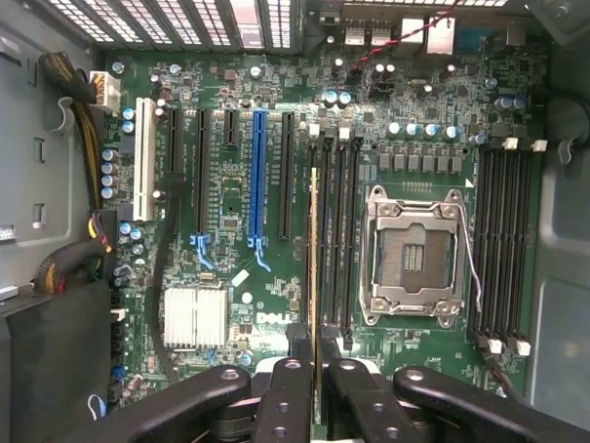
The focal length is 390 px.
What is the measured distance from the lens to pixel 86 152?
26.4 centimetres

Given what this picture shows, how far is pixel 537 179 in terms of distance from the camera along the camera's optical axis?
0.28 m

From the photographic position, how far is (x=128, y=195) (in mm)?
279

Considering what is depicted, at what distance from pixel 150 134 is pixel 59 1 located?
0.09 m

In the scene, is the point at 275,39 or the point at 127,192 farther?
the point at 127,192

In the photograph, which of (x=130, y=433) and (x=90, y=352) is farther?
(x=90, y=352)

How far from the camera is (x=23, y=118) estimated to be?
20.5 cm

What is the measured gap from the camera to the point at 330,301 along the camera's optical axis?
11.09 inches

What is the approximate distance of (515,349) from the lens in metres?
0.28

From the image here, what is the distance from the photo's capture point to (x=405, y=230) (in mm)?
280

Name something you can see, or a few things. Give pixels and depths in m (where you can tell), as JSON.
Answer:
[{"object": "CPU socket", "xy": [416, 255], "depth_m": 0.281}, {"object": "ram", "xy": [313, 276]}]

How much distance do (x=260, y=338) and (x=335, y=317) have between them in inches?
2.28

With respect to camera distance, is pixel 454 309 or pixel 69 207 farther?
pixel 454 309

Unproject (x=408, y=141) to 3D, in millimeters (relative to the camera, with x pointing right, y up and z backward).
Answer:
(82, 57, -279)

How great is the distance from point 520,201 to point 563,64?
0.10 metres

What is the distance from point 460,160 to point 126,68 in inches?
9.85

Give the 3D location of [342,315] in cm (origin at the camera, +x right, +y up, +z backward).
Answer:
(3.5, -6.9, -28.3)

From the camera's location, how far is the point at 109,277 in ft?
0.89
